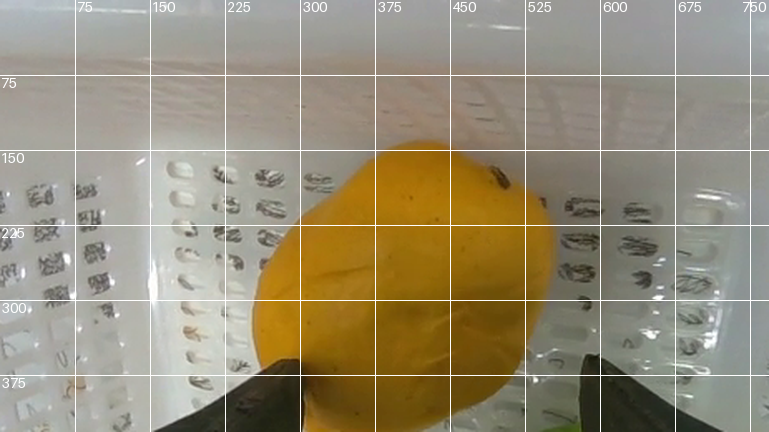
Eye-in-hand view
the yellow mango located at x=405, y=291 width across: 6.5 centimeters
